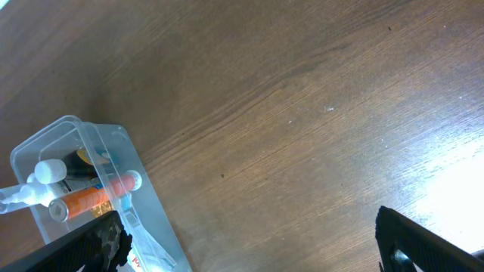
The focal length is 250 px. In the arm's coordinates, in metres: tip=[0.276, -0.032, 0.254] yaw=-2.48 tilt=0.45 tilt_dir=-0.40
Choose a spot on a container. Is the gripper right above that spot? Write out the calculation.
Container: at (147, 197)
Going straight down, the gripper lands at: (282, 152)
Error right in the image: about -0.204 m
Error up in the image: about -0.075 m
Image right, in the arm's axes = (cos(yaw), sin(yaw)) = (cos(-2.48), sin(-2.48)) = (-0.789, -0.614)
Image up, in the arm's axes = (-sin(yaw), cos(yaw)) = (0.614, -0.789)
Move = error right * image right + error up * image up = -0.204 * (-0.789, -0.614) + (-0.075) * (0.614, -0.789) = (0.115, 0.184) m
Goal = tip + move = (0.276, -0.032) + (0.115, 0.184) = (0.391, 0.152) m
Length of the move = sqrt(0.115^2 + 0.184^2) = 0.217 m
Lined up (within 0.02 m)? 0.217 >= 0.02, so no
